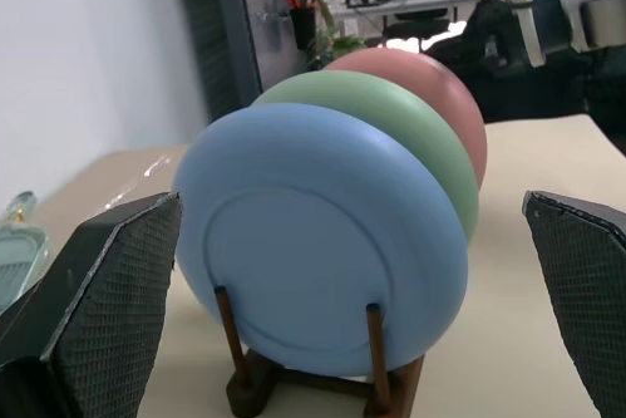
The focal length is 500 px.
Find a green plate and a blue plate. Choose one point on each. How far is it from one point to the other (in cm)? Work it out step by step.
Green plate: at (366, 97), depth ≈ 30.1 cm
Blue plate: at (314, 216), depth ≈ 25.6 cm
Difference in the image plane ≈ 7.6 cm
Depth difference = 30.1 - 25.6 = 4.5 cm
Straight-line distance = √(difference in the image plane² + depth difference²) = √(7.6² + 4.5²) = 8.8 cm
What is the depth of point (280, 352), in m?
0.311
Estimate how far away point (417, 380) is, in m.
0.318
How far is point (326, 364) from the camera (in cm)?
30.4
